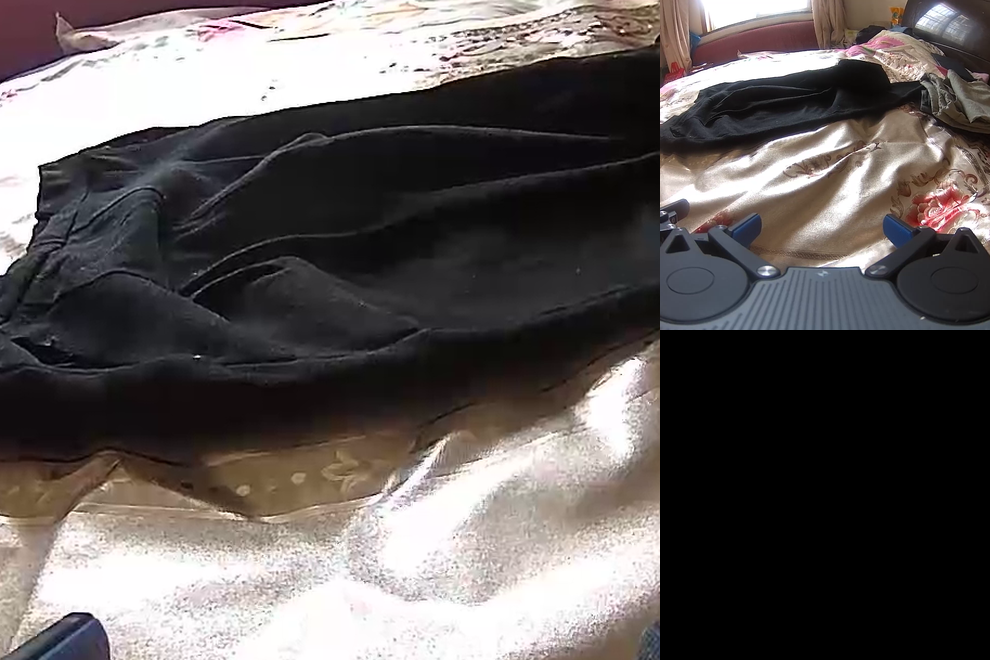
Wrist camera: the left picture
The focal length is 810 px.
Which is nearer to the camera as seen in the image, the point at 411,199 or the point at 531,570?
the point at 531,570

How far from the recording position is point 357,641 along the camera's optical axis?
8.32 inches

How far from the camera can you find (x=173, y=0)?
2.070 meters

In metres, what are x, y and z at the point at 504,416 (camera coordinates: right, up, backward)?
(0.064, -0.031, -0.292)

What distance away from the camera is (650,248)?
1.246ft

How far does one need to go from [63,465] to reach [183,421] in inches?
1.98

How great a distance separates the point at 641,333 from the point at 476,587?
148 millimetres

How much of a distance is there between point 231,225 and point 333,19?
745 mm

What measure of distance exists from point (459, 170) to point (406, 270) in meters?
0.100

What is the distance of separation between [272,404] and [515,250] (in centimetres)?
16.6

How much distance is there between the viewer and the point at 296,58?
2.936 feet

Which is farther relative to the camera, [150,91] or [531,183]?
[150,91]

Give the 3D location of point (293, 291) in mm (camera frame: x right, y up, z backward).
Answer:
(-17, 19, -383)

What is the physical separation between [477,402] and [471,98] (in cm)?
30.9

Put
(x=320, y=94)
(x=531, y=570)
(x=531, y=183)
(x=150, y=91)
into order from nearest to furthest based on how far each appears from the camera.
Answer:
(x=531, y=570) < (x=531, y=183) < (x=320, y=94) < (x=150, y=91)

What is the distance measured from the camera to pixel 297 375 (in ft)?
1.008

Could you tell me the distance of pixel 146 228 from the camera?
440mm

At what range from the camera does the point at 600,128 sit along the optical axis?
0.501 meters

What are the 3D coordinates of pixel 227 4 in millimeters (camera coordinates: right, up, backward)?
(-285, 893, -2082)

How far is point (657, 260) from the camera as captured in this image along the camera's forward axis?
365 millimetres

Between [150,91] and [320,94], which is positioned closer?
[320,94]

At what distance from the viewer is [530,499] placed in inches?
9.77

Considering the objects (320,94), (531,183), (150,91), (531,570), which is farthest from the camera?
(150,91)
